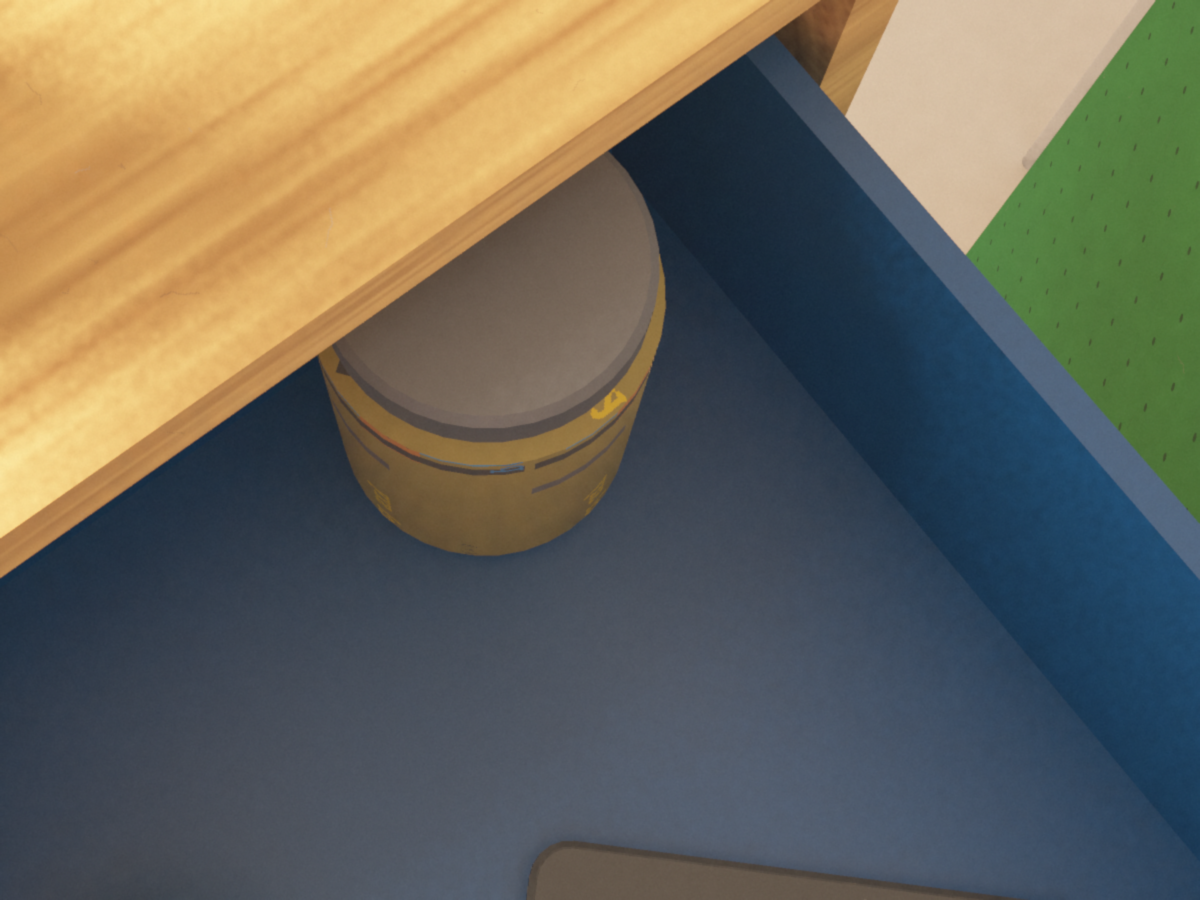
Measure how far the point at column 238, row 644 and the jar at column 508, row 372 are from each other.
Options: 14.4 cm | 21.4 cm
14.4 cm
Measure how far the point at column 464, row 7 and the point at column 314, row 385 are from each other.
Options: 9.7 cm | 5.6 cm | 16.7 cm
16.7 cm
Measure how far the point at column 800, row 626 and the point at column 569, row 729 are from each other.
Options: 6.7 cm | 4.3 cm
6.7 cm
Measure how far the point at column 398, row 347 and the point at column 101, row 311 are from each other.
Options: 12.0 cm | 22.9 cm | 6.3 cm | 43.7 cm
6.3 cm
